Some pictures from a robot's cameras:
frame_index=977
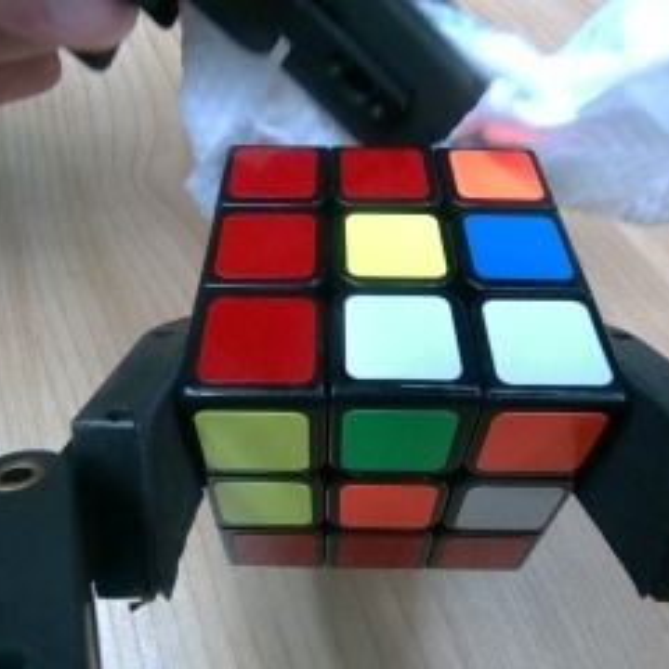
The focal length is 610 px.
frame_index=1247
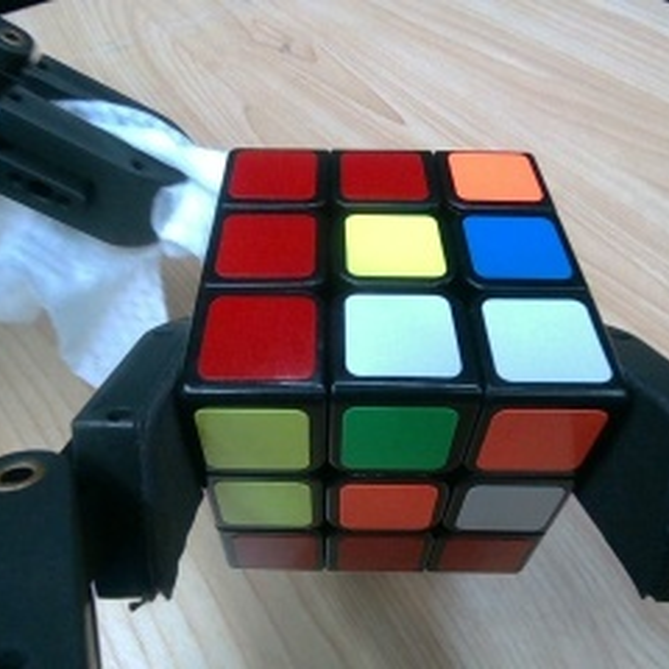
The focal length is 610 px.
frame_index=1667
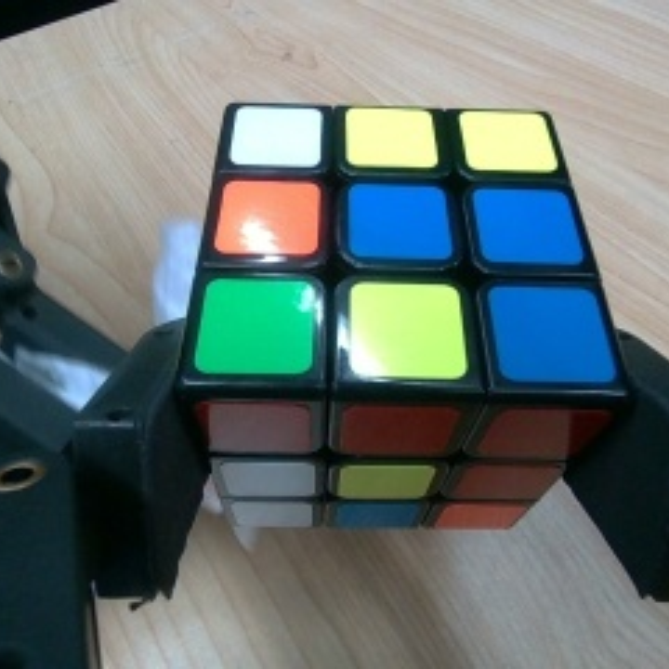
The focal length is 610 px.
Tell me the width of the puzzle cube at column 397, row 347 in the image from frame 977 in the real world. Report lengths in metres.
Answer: 0.048 m
